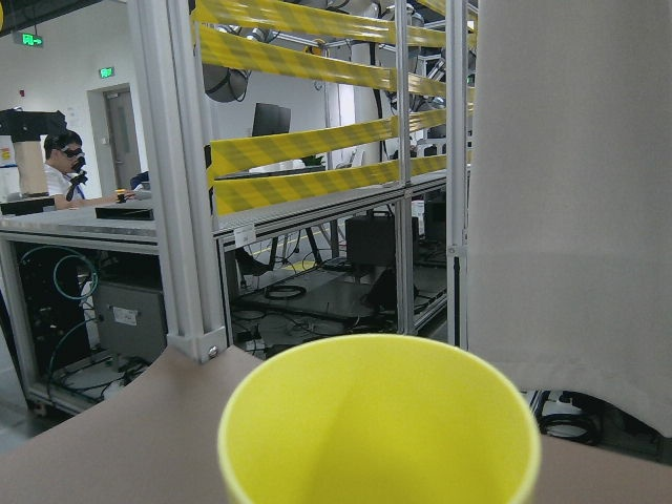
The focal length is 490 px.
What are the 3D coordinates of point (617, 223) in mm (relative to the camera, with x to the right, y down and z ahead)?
(439, -48, 757)

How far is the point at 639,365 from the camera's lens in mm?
774

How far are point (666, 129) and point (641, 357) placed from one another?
1.152 ft

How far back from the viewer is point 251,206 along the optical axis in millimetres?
1420

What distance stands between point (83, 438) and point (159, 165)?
19.9 cm

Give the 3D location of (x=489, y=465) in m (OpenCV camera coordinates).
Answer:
(0.039, 0.053, 0.122)

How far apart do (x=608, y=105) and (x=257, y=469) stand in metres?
0.791

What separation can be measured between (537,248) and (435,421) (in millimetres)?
745

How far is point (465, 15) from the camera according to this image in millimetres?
834

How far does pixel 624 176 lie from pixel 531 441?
0.760 m

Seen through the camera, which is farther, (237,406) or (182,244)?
(182,244)

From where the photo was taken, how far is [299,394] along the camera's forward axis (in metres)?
0.140

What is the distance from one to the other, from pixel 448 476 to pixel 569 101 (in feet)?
2.488

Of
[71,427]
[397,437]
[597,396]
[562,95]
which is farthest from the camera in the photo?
[597,396]

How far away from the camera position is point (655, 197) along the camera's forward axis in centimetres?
71.8

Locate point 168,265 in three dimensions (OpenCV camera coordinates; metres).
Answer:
(-0.133, 0.009, 0.386)

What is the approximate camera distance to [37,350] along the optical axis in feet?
6.609

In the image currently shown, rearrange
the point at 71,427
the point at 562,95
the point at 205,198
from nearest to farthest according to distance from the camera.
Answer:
1. the point at 71,427
2. the point at 205,198
3. the point at 562,95

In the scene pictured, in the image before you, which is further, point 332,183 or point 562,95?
point 332,183

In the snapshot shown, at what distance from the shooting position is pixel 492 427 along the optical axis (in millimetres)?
121

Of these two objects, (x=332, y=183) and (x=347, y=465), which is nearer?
(x=347, y=465)

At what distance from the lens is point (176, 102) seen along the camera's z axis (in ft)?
1.205

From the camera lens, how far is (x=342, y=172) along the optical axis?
185.6 cm
